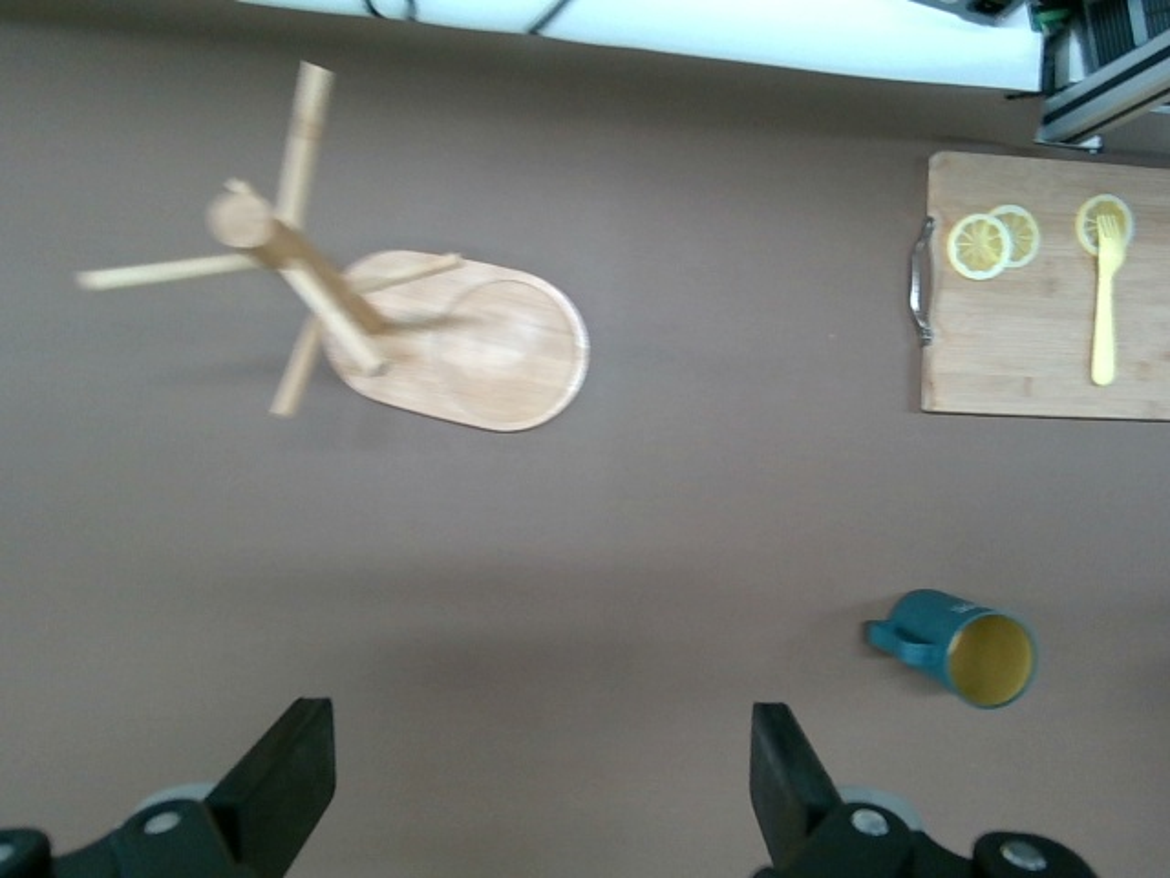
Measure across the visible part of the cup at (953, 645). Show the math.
True size ≈ 6.9 cm
Edge pixels: (934, 678), (977, 605)
Apparent size = √((977 − 934)² + (678 − 605)²) = 85 px
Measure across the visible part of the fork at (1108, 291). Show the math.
True size ≈ 15.4 cm
Edge pixels: (1104, 385), (1112, 219)
Apparent size = √((1112 − 1104)² + (385 − 219)²) = 166 px
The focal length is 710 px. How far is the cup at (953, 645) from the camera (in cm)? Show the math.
Depth = focal length × true size / apparent size = 710 × 6.9 / 85 = 57.6 cm
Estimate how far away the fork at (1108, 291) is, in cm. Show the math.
Depth = focal length × true size / apparent size = 710 × 15.4 / 166 = 65.9 cm
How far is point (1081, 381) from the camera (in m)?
0.658
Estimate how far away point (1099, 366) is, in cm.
65.6
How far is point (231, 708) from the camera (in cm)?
58.7
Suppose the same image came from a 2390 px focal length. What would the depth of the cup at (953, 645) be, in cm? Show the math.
Depth = focal length × true size / apparent size = 2390 × 6.9 / 85 = 194.0 cm
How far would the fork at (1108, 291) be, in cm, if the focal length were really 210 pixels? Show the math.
Depth = focal length × true size / apparent size = 210 × 15.4 / 166 = 19.5 cm
